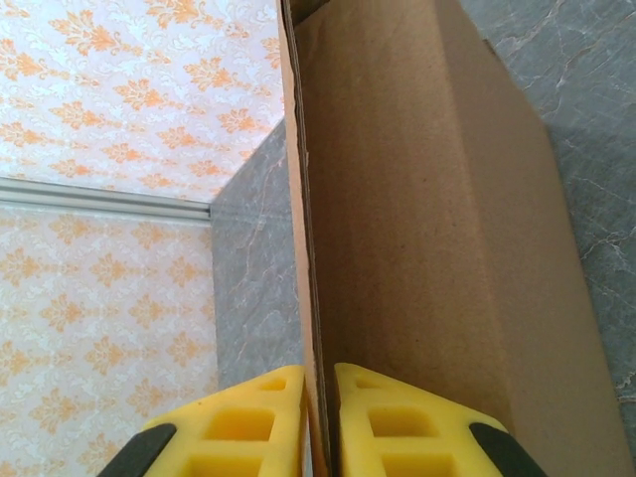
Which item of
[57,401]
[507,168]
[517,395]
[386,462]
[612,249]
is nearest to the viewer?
[386,462]

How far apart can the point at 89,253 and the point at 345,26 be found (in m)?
0.671

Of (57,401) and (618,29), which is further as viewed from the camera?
(57,401)

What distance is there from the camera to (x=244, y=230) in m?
0.574

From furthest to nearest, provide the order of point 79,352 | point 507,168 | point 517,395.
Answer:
point 79,352
point 507,168
point 517,395

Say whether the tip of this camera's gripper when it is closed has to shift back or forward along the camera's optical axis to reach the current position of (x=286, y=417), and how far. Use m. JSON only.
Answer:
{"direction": "back", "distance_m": 0.028}

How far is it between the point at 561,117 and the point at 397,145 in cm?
16.5

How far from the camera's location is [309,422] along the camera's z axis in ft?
0.247

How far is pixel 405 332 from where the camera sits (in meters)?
0.097

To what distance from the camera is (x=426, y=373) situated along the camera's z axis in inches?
3.66

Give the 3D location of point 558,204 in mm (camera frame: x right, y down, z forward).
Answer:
(119, -16, 193)

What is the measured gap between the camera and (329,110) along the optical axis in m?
0.118

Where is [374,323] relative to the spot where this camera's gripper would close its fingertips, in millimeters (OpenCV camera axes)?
(13, -12, 9)

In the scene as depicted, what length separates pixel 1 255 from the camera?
58.2cm

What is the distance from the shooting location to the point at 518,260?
0.369ft

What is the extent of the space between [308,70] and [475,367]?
9.8cm

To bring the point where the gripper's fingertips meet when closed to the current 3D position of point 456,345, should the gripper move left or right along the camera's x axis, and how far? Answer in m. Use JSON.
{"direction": "right", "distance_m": 0.031}

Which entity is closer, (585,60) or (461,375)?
(461,375)

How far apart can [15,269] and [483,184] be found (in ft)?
2.315

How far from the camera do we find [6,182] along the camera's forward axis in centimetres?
59.5

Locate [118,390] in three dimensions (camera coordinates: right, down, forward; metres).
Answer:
(-0.321, 0.244, 0.608)

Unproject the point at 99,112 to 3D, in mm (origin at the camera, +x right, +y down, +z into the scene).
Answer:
(-281, -155, 486)

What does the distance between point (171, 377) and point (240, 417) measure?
0.665 meters

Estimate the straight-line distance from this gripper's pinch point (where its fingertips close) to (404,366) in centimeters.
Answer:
2.1

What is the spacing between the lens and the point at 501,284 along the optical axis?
0.314ft

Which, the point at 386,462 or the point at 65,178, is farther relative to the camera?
the point at 65,178

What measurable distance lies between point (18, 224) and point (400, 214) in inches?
27.98
